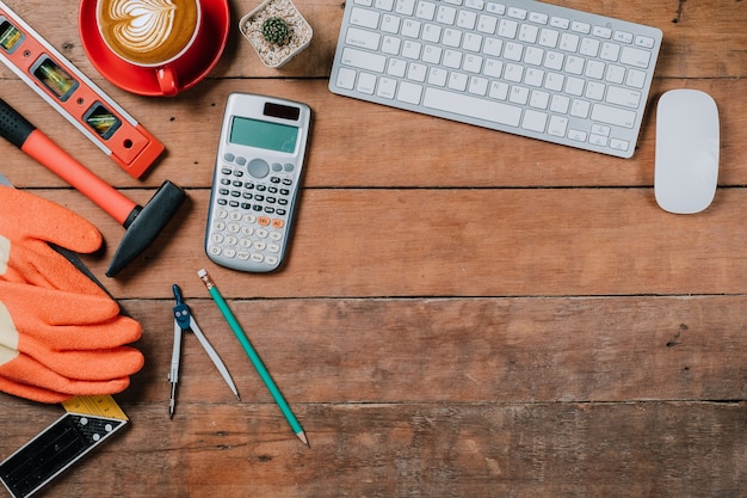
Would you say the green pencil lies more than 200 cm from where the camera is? no
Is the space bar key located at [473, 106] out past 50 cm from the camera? yes
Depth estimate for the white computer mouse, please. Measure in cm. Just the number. 100.5
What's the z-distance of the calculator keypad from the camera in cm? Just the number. 100.5
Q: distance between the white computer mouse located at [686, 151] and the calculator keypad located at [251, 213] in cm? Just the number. 39.8
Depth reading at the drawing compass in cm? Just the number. 102.3
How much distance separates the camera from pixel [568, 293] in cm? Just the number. 103.1
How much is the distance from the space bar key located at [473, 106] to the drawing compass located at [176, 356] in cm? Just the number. 35.5
